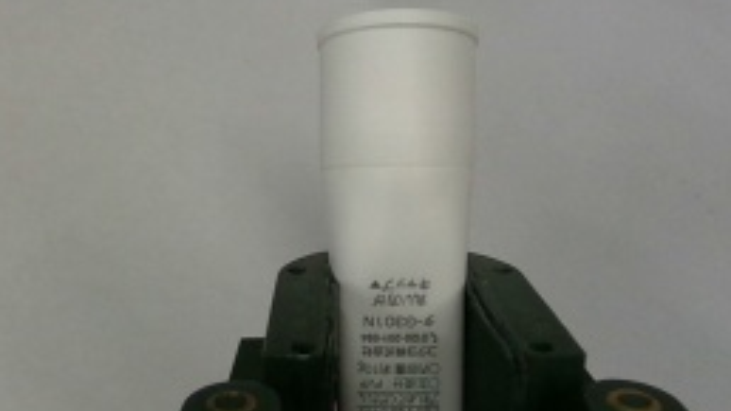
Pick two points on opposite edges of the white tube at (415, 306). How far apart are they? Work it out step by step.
True span ≈ 1.6 cm
Opposite edges: (341, 306), (463, 306)
Span in the image = 463 − 341 = 122 px
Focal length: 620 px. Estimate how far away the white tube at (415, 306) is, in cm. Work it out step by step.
Depth = focal length × true span / span in the image = 620 × 1.6 / 122 = 8.1 cm
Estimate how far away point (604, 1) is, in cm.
17.0
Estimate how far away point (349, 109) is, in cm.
8.1
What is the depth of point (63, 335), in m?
0.157
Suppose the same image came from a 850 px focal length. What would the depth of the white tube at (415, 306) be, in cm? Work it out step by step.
Depth = focal length × true span / span in the image = 850 × 1.6 / 122 = 11.1 cm
